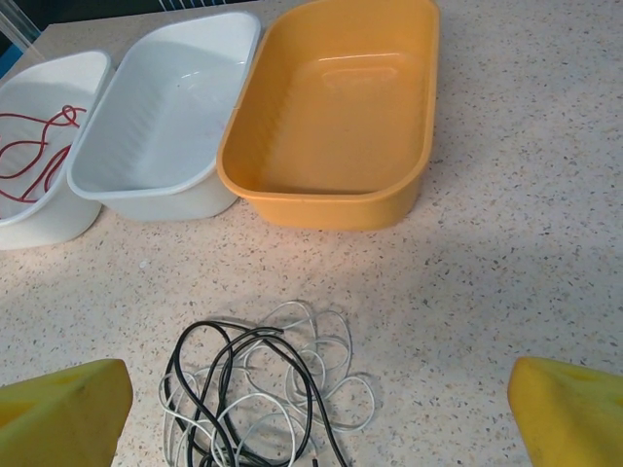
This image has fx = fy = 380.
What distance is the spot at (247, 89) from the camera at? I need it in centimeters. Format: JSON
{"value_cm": 33.5}
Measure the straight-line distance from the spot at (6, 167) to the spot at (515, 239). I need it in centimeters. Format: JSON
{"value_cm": 55.0}
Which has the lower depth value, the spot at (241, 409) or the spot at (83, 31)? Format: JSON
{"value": "spot at (241, 409)"}
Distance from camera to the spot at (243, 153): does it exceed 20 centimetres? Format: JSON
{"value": true}
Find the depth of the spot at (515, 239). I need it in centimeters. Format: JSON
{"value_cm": 27.8}
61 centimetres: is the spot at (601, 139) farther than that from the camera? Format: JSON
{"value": false}
